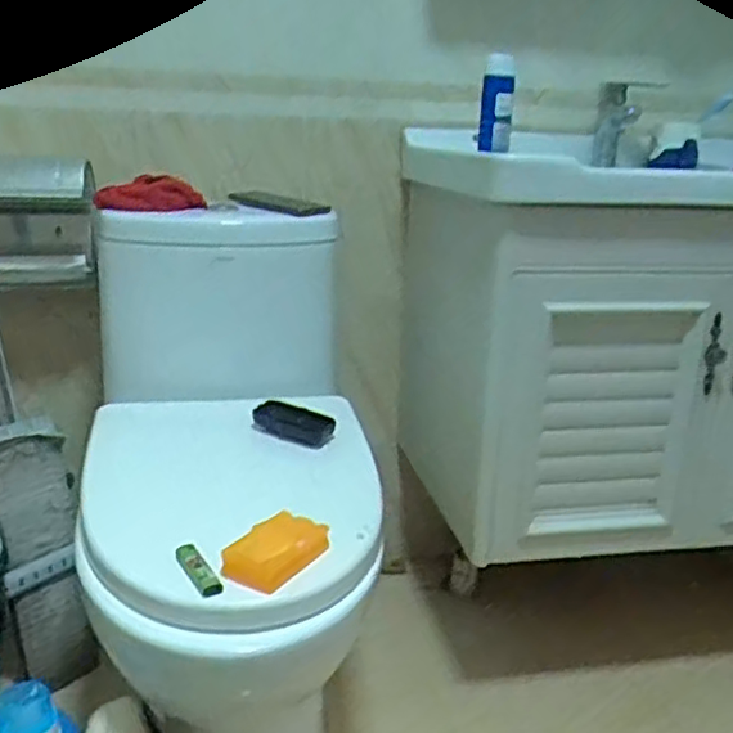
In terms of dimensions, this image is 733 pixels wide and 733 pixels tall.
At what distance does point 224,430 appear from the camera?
3.330 feet

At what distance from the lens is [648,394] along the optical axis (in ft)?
3.450

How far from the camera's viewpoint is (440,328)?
1.181m

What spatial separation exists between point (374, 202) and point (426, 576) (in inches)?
27.85

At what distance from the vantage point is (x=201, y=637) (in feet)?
2.393

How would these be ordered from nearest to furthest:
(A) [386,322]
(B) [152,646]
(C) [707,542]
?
(B) [152,646], (C) [707,542], (A) [386,322]

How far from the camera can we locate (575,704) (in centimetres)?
113.1

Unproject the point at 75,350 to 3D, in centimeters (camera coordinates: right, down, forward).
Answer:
(-47.4, -2.6, 127.1)

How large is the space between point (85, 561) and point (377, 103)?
2.639 ft

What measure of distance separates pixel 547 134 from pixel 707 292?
419mm

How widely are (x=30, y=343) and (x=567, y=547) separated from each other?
2.902ft

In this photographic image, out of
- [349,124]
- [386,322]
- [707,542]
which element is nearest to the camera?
[707,542]

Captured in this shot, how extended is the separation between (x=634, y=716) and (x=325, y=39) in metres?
1.091

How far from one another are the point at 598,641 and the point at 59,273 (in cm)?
103.6

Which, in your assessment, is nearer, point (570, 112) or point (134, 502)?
point (134, 502)

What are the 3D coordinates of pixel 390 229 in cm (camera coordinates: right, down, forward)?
(4.1, -23.5, 133.7)

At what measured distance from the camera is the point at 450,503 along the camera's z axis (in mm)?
1142

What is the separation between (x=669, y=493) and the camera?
1.084 metres

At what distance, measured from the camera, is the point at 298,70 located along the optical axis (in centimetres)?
119.6

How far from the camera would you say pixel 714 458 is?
1.064 metres

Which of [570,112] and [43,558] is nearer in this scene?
[43,558]

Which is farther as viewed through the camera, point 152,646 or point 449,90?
point 449,90

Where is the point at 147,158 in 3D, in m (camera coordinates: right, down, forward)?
(-0.358, -0.339, 1.273)
